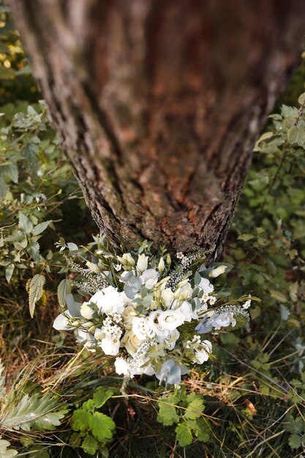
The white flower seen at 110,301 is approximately 6 centimetres in width.
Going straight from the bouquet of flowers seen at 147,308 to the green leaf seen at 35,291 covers 27 centimetres.
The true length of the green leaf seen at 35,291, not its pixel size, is 9 centimetres.
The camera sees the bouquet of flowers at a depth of 89 centimetres.
